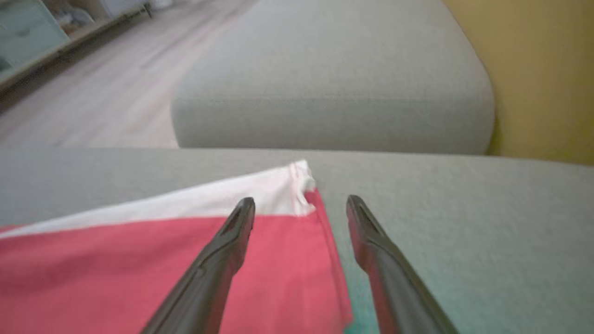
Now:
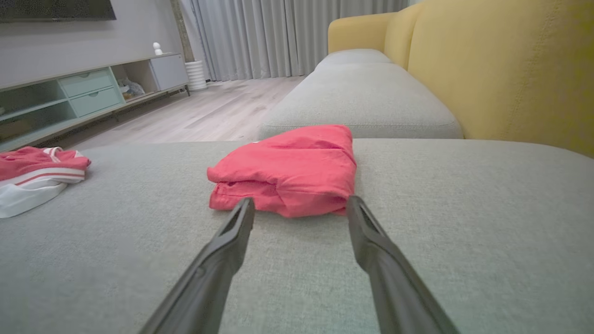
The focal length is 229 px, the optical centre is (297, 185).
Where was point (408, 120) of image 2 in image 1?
[403, 91]
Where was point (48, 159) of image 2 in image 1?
out of view
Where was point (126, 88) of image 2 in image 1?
[68, 18]
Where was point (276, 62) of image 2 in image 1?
out of view
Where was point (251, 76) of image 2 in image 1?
out of view
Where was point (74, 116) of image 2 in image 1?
[8, 65]
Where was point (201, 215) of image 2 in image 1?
out of view
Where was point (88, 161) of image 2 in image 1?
out of view
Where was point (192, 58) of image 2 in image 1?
out of view
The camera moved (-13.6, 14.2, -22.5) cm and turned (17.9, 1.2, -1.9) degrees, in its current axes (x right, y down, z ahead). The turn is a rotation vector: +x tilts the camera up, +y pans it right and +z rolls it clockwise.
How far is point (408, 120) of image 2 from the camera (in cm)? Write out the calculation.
Same point in image 1: (403, 91)
Lens distortion: small
With the camera's turn undone = (403, 91) rotated by (-17.9, -1.2, 1.9) degrees = (392, 171)
Disparity in y = 171 - 120 = 51 px
Pixels from centre = 171 - 185 = -14 px
Depth = (focal length * move down - pixels from centre * move ahead) / disparity = (229 * 14.2 - (-14) * (-22.5)) / 51 = (3251.8 - 315) / 51 = 2936.8 / 51 = 57.6 cm
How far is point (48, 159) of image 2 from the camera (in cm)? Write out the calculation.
Same point in image 1: out of view, so can't triangulate
Depth by eye: about 38.0 cm
